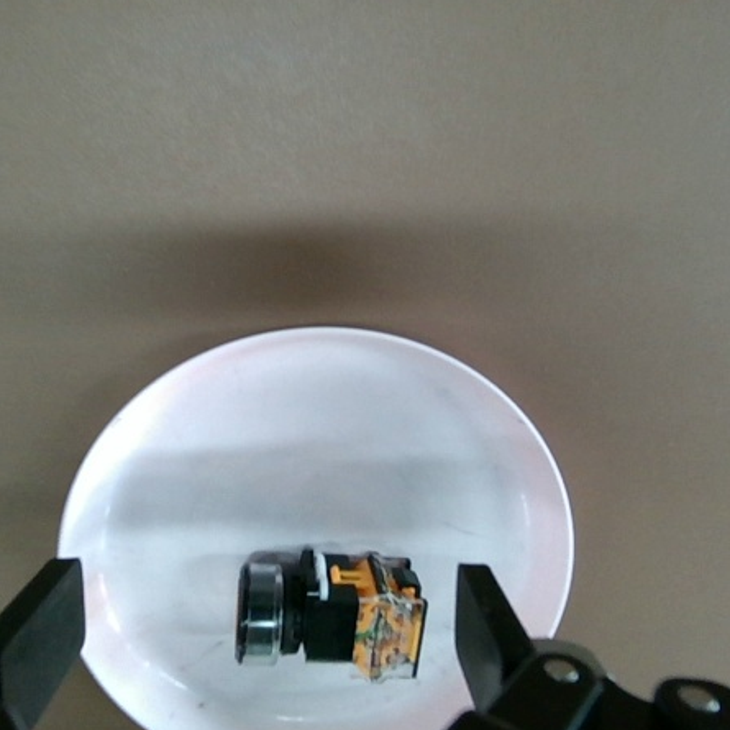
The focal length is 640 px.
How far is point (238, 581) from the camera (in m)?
0.228
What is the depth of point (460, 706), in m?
0.252
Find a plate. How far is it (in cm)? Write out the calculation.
Pixel: (330, 438)
Edges: (61, 533), (571, 533)
Size in the image = 571 - 61 = 510 px
Physical size ≈ 18.0 cm
Depth = focal length × physical size / size in the image = 640 × 18.0 / 510 = 22.6 cm
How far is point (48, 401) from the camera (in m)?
0.225
